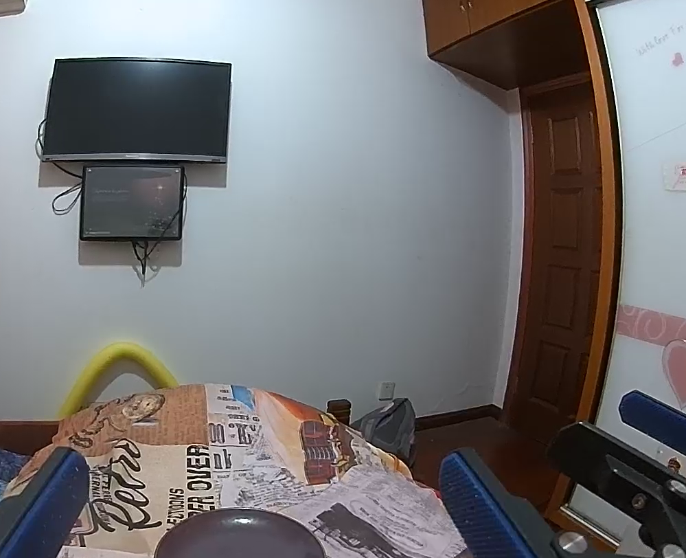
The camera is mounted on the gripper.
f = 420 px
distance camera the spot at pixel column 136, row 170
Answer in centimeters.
Around 140.6 cm
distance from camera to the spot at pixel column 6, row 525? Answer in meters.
Around 0.056 m
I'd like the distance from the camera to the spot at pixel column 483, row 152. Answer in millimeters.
Around 2295 mm
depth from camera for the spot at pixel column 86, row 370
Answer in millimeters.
Around 1399 mm
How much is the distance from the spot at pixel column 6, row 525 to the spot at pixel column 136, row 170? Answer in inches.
Around 62.3 in
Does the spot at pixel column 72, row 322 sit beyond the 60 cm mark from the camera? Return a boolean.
True
